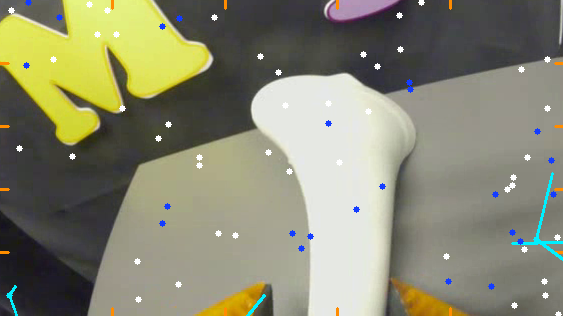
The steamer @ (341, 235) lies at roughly 13.7 centimeters from the camera.
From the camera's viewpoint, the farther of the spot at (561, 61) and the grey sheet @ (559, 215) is the spot at (561, 61).
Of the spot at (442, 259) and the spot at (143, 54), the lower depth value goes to the spot at (442, 259).
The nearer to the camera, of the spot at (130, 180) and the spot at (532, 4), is the spot at (532, 4).
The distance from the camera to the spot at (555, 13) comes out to 37.6 centimeters.
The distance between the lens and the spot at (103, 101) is 48.3 centimeters.
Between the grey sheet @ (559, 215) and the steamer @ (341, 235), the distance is 13.0 centimeters.
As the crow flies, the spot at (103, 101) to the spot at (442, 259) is 54.6 centimeters.
